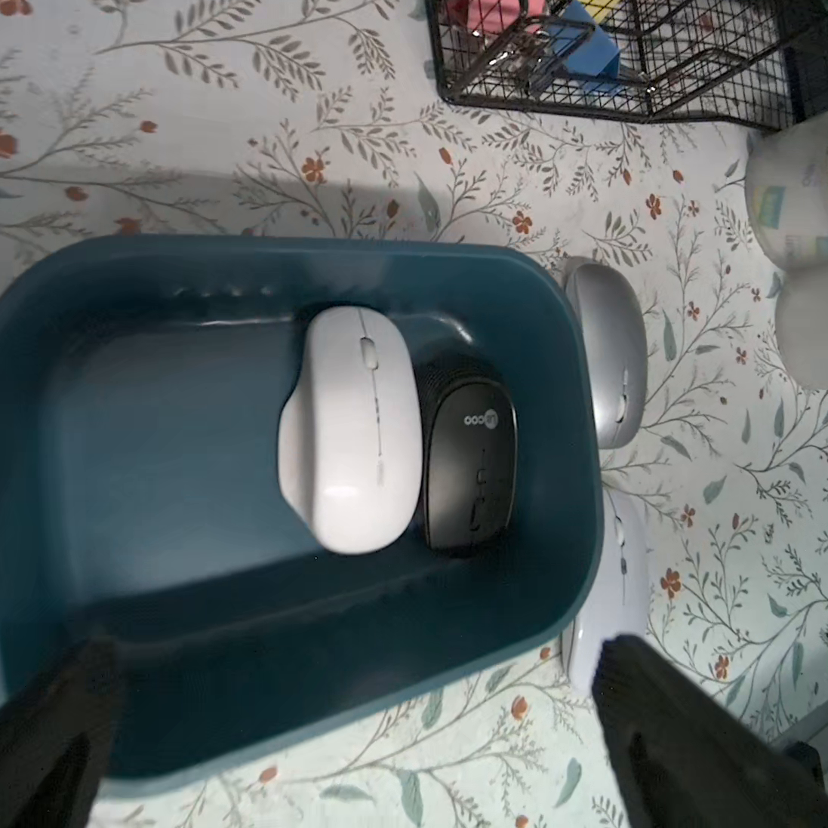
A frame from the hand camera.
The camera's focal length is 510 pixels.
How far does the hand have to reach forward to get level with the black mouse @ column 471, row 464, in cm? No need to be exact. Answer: 14cm
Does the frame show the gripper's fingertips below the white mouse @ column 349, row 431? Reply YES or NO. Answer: YES
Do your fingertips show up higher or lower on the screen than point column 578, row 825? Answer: higher
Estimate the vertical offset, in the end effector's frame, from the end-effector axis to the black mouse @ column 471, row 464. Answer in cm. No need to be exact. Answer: 6cm down
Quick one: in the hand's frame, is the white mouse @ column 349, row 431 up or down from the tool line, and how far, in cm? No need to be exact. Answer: 3cm down
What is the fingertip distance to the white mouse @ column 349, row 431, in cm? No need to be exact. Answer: 13cm
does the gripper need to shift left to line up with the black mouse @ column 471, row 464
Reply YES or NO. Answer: NO
